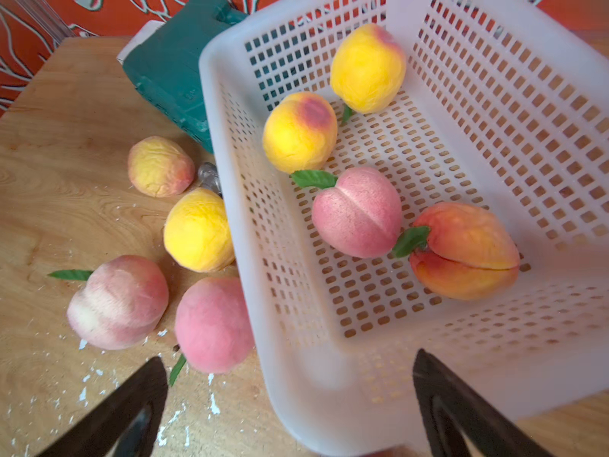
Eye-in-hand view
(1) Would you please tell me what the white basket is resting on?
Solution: The white basket is resting on a wooden surface.
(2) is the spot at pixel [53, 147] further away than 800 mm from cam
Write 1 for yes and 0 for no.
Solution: 0
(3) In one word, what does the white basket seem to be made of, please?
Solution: Plastic
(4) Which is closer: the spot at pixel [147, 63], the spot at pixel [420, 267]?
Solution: The spot at pixel [420, 267].
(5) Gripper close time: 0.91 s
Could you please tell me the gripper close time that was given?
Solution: The gripper close time given is 0.91 s.
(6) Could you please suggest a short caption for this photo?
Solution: Artificial fruit around a basket
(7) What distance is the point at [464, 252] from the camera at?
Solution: 190 mm.
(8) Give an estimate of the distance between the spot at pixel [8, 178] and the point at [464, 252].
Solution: 620 mm.
